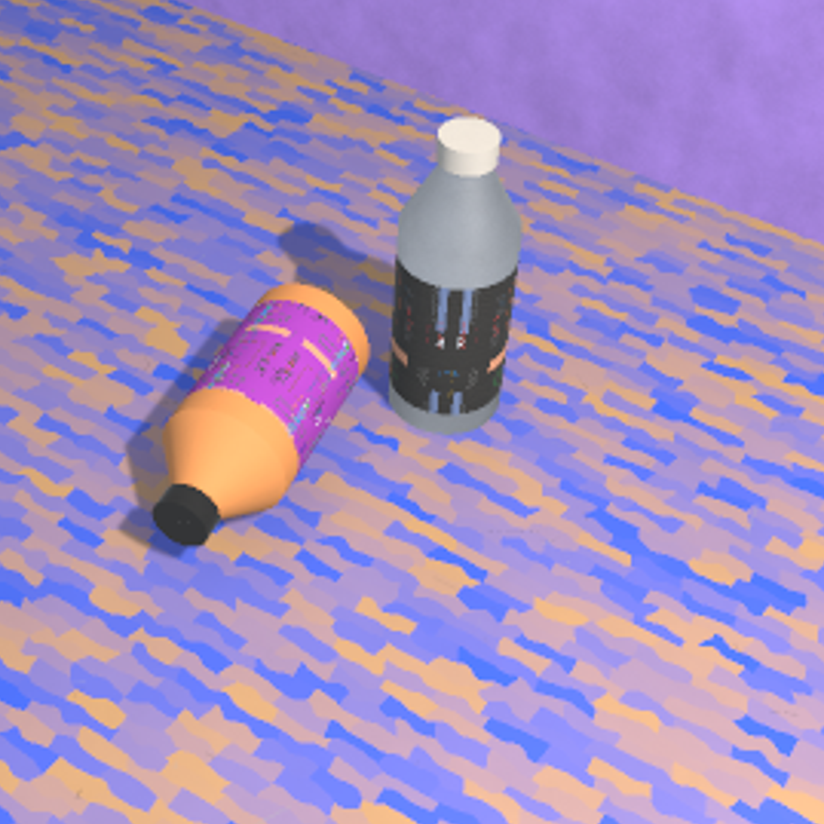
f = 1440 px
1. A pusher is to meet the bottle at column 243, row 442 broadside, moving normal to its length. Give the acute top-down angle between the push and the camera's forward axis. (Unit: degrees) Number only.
68
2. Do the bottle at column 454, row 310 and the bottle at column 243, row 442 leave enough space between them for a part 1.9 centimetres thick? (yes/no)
No.
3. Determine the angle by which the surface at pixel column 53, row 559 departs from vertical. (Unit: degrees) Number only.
90
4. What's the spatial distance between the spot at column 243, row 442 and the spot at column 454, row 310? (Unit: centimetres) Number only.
12.7
